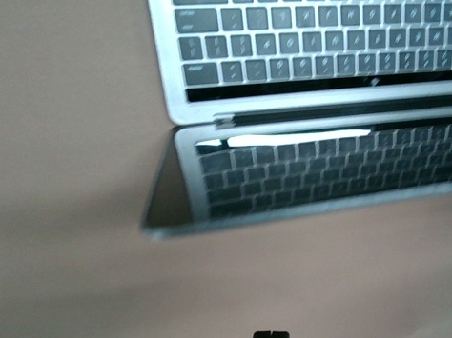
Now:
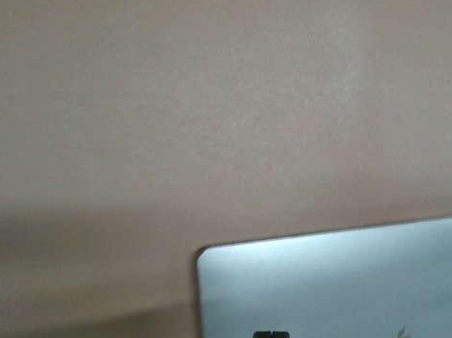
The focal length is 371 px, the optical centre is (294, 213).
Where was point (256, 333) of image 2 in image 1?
on the gripper
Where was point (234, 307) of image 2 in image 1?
out of view
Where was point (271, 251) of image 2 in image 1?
out of view
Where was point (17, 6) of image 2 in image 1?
out of view
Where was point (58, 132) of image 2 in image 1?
out of view
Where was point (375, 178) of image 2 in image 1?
out of view
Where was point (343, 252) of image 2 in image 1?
out of view
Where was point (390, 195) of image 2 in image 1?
out of view
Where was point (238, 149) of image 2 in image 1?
out of view
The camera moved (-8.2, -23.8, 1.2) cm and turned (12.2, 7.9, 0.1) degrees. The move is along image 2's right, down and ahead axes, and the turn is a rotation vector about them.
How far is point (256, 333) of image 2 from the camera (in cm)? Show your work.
In image 1: it moves with the camera, so can't triangulate
Depth by eye ≈ 16.0 cm
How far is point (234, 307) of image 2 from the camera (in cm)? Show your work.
In image 1: out of view, so can't triangulate
Depth by eye ≈ 25.4 cm
